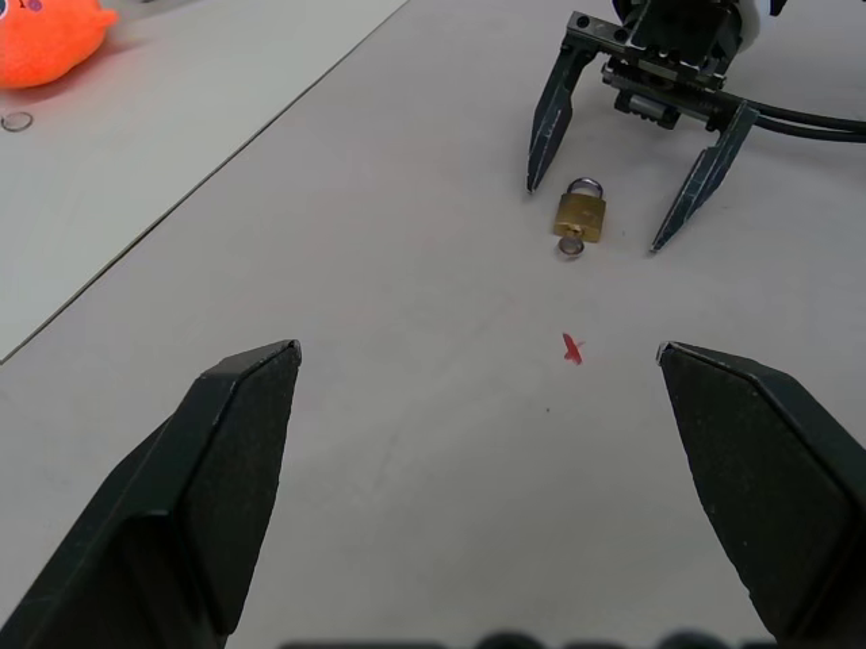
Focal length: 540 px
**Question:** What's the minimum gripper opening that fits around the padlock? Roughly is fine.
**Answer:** 2 centimetres.

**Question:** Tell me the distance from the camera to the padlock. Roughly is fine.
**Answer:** 26 centimetres.

